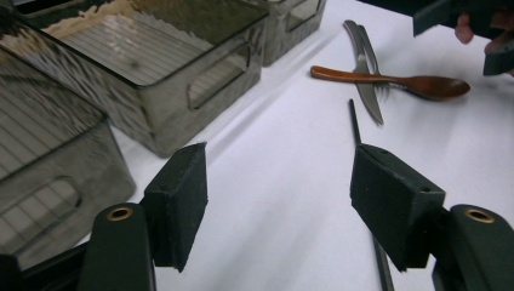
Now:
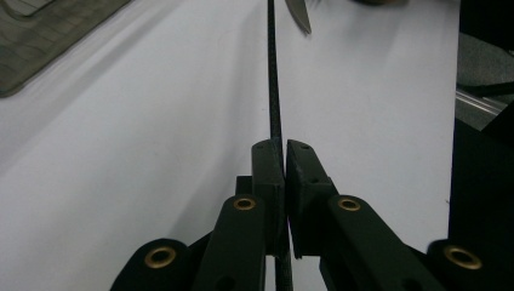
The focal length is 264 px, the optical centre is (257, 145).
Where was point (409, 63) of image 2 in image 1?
[469, 153]
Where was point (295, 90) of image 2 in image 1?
hidden
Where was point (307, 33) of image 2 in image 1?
[379, 123]
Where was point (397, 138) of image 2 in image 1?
hidden
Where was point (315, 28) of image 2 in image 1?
[386, 119]
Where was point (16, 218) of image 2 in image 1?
hidden
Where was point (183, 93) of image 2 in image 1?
[286, 165]
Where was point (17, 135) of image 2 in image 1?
hidden
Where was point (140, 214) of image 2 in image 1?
[260, 256]
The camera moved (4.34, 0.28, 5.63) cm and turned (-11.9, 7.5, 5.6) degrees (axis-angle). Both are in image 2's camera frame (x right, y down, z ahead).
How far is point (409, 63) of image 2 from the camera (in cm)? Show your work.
Same point in image 1: (469, 153)
Lens distortion: small
Without the rotation = (469, 153) rotated by (11.9, -7.5, -5.6) degrees = (418, 82)
Parallax in y = 82 − 63 = 19 px
Pixels from centre = 82 − 145 = -63 px
Depth = (focal length × move down − pixels from centre × move ahead) ÷ parallax = (264 × 0.28 − (-63) × 5.63) ÷ 19 = (73.92 − (-354.69)) ÷ 19 = 428.61 ÷ 19 = 22.6 cm
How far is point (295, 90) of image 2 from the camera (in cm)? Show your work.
Same point in image 1: hidden, so can't triangulate
Estimated depth ≈ 18.9 cm
